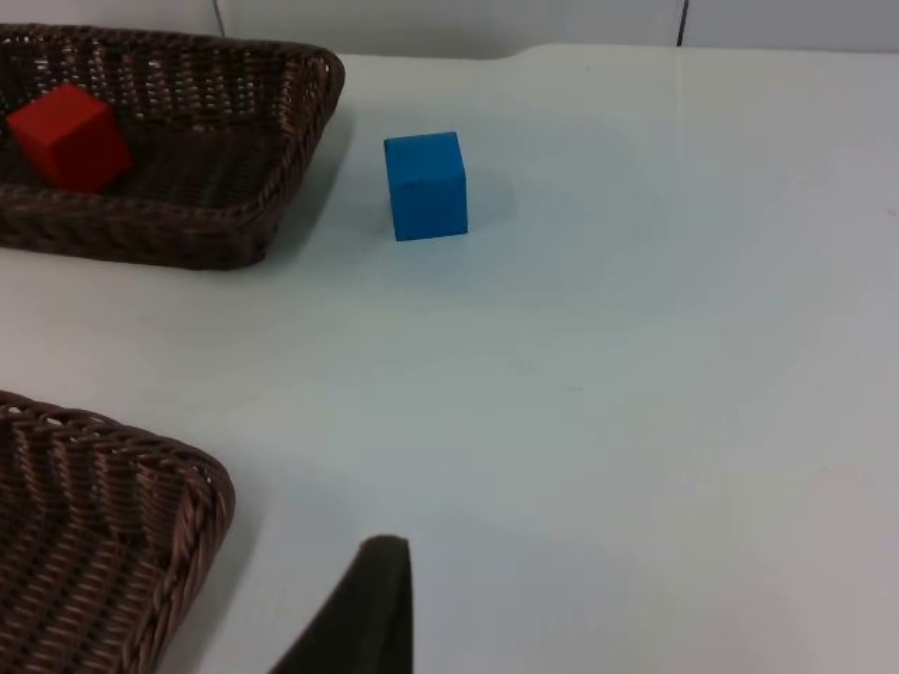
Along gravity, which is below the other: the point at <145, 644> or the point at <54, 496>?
The point at <54, 496>
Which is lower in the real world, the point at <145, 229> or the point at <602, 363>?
The point at <602, 363>
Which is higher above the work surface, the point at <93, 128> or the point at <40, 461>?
The point at <93, 128>
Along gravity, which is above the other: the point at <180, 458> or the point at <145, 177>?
The point at <180, 458>
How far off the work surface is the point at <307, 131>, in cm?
6.1 cm
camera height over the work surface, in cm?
38.9 cm
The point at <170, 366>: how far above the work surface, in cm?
0.0 cm
